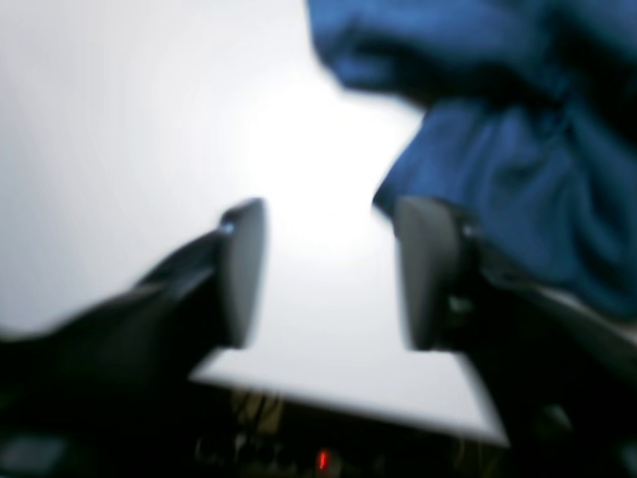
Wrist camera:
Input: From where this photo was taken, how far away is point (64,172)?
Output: 9.7 inches
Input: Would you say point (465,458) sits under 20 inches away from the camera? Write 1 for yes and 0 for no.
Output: 1
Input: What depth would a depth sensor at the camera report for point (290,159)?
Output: 9.6 inches
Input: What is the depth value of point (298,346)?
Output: 7.8 inches
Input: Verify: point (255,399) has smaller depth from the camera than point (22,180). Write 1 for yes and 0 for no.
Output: 1
